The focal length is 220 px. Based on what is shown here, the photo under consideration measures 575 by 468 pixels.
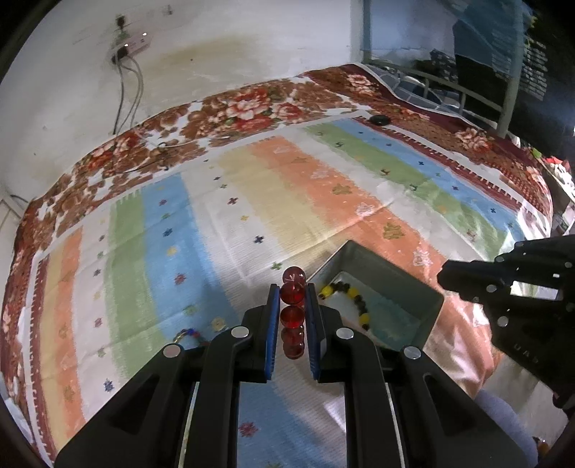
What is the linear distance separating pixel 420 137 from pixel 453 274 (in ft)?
2.199

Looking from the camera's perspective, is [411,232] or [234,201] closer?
[411,232]

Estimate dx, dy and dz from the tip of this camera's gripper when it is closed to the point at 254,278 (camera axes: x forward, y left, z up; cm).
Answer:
(17.7, 5.2, -2.3)

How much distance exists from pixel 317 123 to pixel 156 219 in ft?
1.889

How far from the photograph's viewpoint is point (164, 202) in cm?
44.2

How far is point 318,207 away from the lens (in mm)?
393

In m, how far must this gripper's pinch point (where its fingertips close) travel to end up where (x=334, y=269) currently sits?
0.161

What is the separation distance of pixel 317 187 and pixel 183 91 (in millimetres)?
785

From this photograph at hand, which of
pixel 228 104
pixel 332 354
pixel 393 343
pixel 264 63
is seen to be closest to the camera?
pixel 332 354

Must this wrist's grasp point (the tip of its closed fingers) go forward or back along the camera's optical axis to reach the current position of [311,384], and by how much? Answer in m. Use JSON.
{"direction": "forward", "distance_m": 0.077}

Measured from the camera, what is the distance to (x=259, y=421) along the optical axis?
0.179 m

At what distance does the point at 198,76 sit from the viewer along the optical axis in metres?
0.694

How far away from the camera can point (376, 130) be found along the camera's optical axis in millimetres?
633

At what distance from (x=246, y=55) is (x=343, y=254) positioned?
976mm

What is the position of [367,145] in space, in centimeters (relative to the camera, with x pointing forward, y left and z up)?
(55.8, -21.5, 26.1)

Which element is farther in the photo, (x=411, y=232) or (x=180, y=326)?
(x=411, y=232)

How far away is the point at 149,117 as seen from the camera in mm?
687

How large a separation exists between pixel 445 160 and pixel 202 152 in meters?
0.717

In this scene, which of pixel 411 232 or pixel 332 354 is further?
pixel 411 232

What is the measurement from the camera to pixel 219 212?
0.400 meters

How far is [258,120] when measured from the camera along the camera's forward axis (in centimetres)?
70.6

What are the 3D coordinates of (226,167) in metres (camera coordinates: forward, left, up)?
(0.508, 0.158, 0.172)

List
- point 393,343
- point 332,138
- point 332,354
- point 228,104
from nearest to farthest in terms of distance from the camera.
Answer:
point 332,354, point 393,343, point 332,138, point 228,104

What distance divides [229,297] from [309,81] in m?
0.941

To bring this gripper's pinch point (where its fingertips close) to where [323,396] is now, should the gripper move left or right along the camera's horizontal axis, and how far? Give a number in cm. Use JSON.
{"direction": "right", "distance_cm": 3.5}

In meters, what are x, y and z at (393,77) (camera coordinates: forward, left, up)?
(0.821, -0.524, 0.824)

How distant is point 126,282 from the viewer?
1.004 feet
